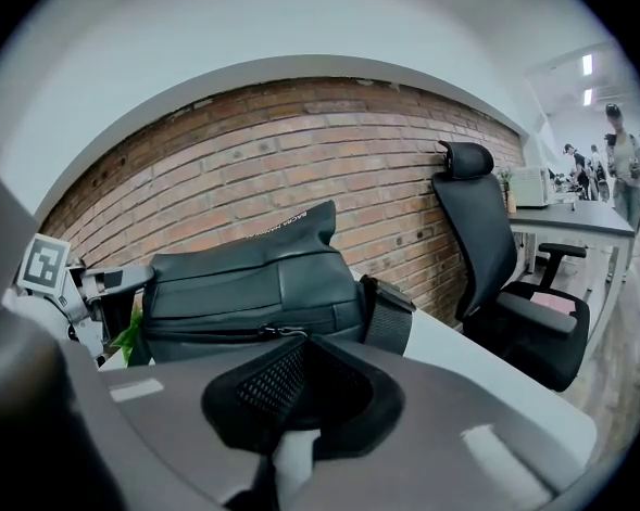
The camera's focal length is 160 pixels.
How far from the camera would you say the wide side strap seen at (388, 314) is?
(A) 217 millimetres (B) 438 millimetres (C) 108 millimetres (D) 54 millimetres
(C) 108 millimetres
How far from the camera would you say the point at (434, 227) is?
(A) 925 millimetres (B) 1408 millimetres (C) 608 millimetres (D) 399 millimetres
(C) 608 millimetres
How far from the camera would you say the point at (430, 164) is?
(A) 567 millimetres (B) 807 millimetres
(A) 567 millimetres
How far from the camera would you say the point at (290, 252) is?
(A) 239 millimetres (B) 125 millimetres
(B) 125 millimetres
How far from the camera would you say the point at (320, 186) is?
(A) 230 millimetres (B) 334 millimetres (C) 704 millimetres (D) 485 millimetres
(D) 485 millimetres
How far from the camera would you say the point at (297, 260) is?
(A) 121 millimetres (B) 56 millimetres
(A) 121 millimetres
